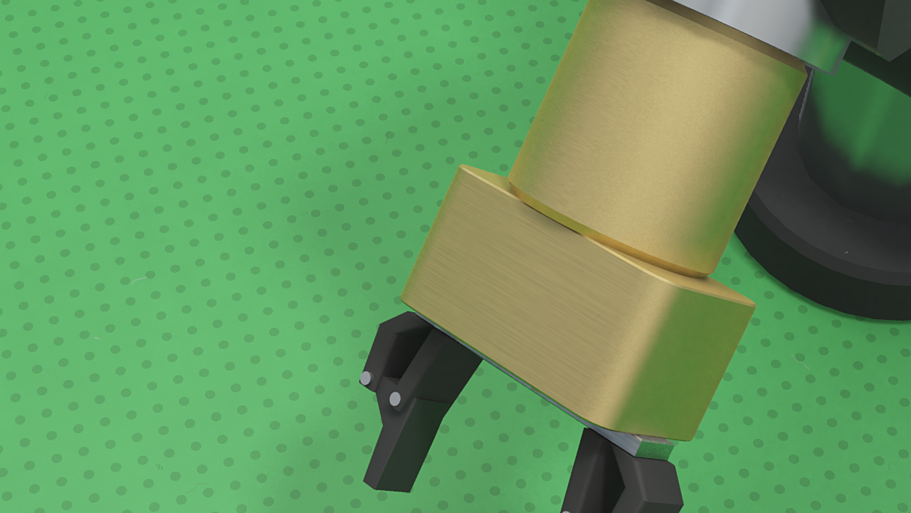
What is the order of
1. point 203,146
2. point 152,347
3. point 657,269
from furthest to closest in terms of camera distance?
1. point 203,146
2. point 152,347
3. point 657,269

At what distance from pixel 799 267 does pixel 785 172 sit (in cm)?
4.3

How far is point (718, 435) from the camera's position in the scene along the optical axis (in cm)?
76.2

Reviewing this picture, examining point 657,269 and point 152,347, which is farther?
point 152,347

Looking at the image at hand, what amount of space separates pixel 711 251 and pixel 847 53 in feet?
0.647

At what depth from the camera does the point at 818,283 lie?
785 mm

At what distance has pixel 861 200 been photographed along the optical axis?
30.67 inches

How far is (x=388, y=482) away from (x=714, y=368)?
11.8 centimetres

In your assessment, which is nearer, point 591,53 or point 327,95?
point 591,53

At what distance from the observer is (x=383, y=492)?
2.442ft

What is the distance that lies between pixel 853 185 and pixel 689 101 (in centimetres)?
27.2

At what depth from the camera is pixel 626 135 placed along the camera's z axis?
526 mm

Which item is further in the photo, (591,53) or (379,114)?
(379,114)

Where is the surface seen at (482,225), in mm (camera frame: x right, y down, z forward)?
(8, -9, 558)

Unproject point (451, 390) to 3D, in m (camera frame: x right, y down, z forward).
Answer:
(-0.001, 0.044, 0.601)

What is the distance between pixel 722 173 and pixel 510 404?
258mm

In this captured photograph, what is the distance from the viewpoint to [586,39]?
540 mm

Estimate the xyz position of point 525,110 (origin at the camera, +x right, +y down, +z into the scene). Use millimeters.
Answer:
(33, -69, 860)

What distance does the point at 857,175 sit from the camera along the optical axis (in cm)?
76.8

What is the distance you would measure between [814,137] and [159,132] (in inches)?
11.82

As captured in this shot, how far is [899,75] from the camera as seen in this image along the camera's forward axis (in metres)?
0.696

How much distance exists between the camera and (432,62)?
87.6 cm

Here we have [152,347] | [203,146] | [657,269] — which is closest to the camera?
[657,269]
